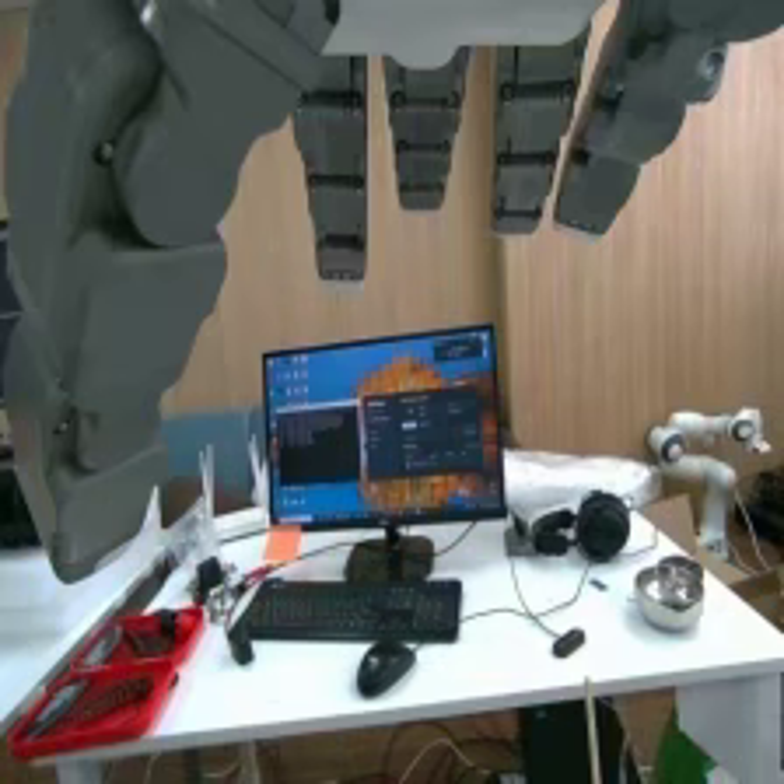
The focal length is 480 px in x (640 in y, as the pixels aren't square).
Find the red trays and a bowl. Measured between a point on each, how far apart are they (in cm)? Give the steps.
Red trays: pixel (141, 712), depth ~ 74.8 cm
Bowl: pixel (670, 600), depth ~ 80.4 cm
Difference across the image ~ 87.1 cm
Depth difference = 80.4 - 74.8 = 5.6 cm
Distance = sqrt(difference across the image**2 + depth difference**2) = sqrt(87.1**2 + 5.6**2) = 87.3 cm
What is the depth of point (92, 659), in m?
0.90
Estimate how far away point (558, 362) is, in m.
2.57
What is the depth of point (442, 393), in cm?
108.1
